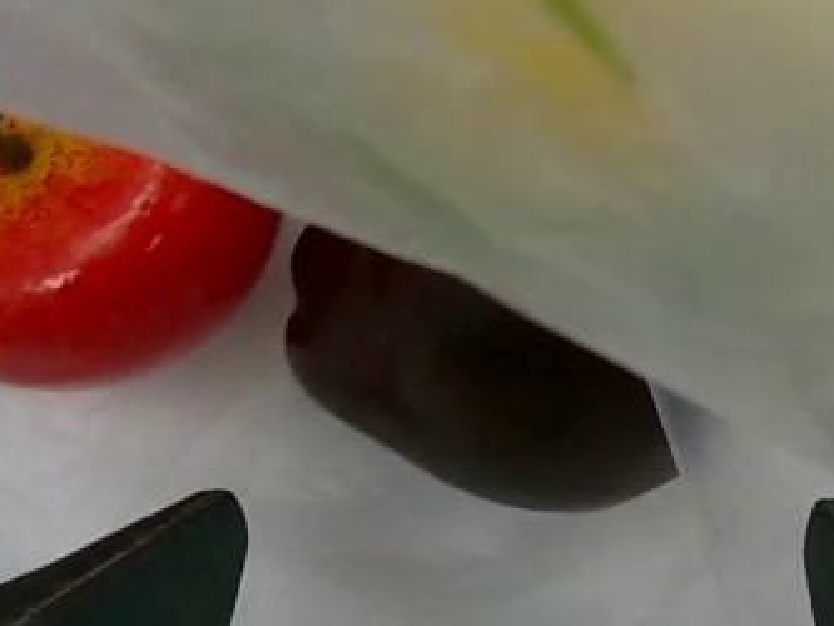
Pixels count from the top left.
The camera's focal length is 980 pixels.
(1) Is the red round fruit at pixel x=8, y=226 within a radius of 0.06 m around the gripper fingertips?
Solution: no
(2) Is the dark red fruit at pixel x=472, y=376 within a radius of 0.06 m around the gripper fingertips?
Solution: yes
